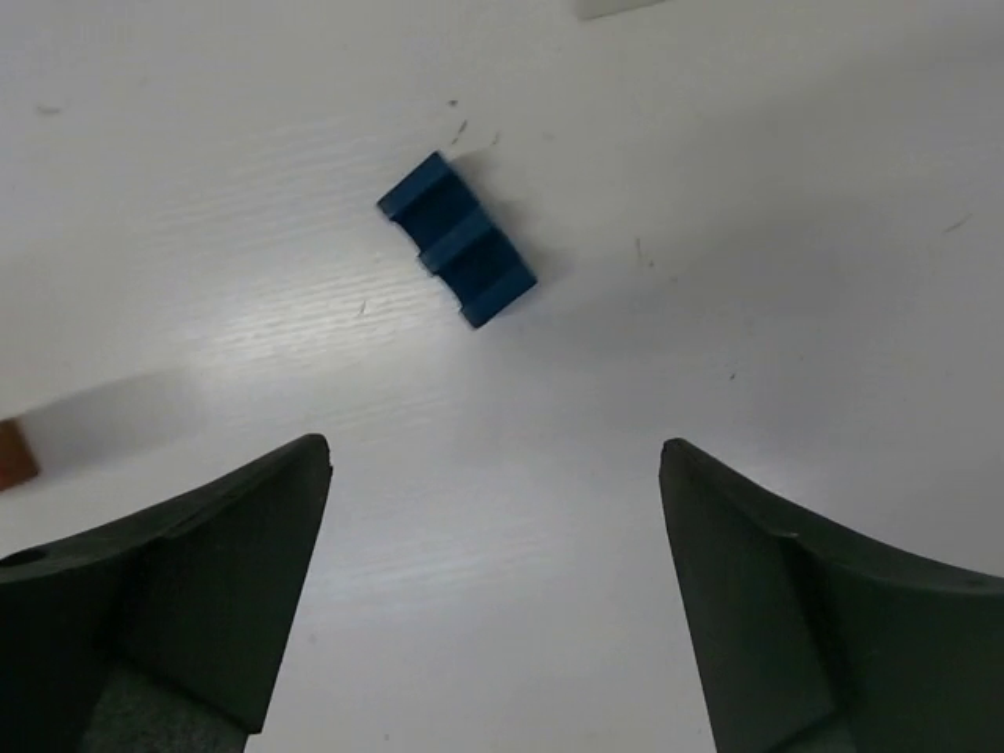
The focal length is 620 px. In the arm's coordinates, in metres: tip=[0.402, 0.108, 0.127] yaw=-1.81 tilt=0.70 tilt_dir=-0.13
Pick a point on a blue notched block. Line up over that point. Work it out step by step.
Blue notched block: at (461, 247)
Where the gripper would land: (527, 372)
Gap right in the image ≈ -0.023 m
Gap up in the image ≈ 0.050 m
Image right, in the arm's axes = (cos(yaw), sin(yaw)) = (cos(-1.81), sin(-1.81)) = (-0.237, -0.972)
Image up, in the arm's axes = (-sin(yaw), cos(yaw)) = (0.972, -0.237)
Move = gap right * image right + gap up * image up = -0.023 * (-0.237, -0.972) + 0.050 * (0.972, -0.237) = (0.054, 0.011) m
Goal = tip + move = (0.402, 0.108) + (0.054, 0.011) = (0.456, 0.119) m
Distance to move = sqrt(0.054^2 + 0.011^2) = 0.055 m
Already lined up (within 0.02 m)? 0.055 >= 0.02, so no
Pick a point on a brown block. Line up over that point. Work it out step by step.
Brown block: at (19, 466)
Where the gripper would land: (527, 372)
Gap right in the image ≈ -0.228 m
Gap up in the image ≈ -0.045 m
Image right, in the arm's axes = (cos(yaw), sin(yaw)) = (cos(-1.81), sin(-1.81)) = (-0.237, -0.972)
Image up, in the arm's axes = (-sin(yaw), cos(yaw)) = (0.972, -0.237)
Move = gap right * image right + gap up * image up = -0.228 * (-0.237, -0.972) + (-0.045) * (0.972, -0.237) = (0.010, 0.232) m
Goal = tip + move = (0.402, 0.108) + (0.010, 0.232) = (0.412, 0.340) m
Distance to move = sqrt(0.010^2 + 0.232^2) = 0.232 m
Already lined up (within 0.02 m)? 0.232 >= 0.02, so no
